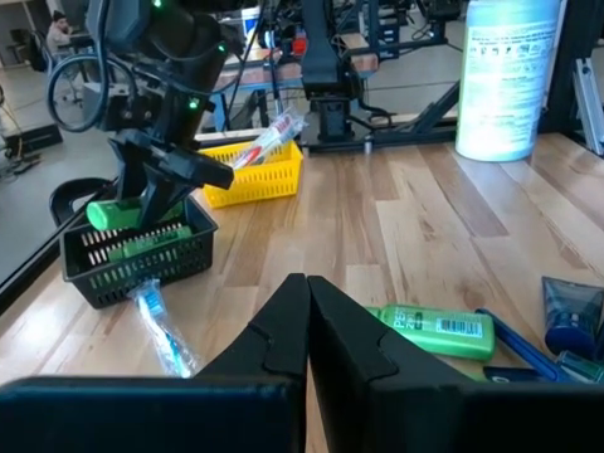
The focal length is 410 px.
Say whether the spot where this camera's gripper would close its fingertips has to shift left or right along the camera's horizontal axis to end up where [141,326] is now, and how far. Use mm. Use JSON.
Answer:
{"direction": "left", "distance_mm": 154}

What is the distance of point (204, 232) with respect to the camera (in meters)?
0.418

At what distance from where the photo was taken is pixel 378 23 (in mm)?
2001

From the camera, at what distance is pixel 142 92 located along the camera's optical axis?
0.361 m

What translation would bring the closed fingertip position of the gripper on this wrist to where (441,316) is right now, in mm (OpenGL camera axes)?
(106, -50, -215)

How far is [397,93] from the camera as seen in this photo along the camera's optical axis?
3.729 m

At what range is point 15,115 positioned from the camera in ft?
13.615

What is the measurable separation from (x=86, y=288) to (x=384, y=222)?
1.116ft

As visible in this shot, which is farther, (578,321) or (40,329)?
(40,329)

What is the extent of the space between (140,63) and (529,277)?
0.403 meters

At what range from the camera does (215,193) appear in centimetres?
56.4

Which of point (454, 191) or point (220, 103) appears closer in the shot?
point (454, 191)

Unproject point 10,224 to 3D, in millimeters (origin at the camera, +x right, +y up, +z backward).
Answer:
(-1983, 13, -2598)

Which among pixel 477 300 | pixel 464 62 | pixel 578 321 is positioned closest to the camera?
pixel 578 321

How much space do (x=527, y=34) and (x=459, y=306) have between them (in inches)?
14.94

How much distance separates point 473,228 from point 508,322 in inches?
6.01

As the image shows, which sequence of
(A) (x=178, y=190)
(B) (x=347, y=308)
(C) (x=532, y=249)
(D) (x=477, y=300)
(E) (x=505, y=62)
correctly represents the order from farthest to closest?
(E) (x=505, y=62), (C) (x=532, y=249), (A) (x=178, y=190), (D) (x=477, y=300), (B) (x=347, y=308)

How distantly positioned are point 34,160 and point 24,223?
1403mm

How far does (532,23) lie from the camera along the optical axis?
1.726 ft

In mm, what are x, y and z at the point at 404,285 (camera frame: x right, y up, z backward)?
(97, -56, -399)

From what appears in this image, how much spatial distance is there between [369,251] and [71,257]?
0.322m

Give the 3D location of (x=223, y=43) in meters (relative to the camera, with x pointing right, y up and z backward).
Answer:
(-0.075, 0.173, -0.381)

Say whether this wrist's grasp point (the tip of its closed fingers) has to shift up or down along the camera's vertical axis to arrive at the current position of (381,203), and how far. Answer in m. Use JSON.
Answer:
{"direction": "up", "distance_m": 0.051}

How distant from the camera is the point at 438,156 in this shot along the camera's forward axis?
67.0 cm

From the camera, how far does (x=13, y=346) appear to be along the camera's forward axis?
1.191ft

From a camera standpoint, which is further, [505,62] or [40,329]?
[505,62]

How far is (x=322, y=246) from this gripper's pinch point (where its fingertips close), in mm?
363
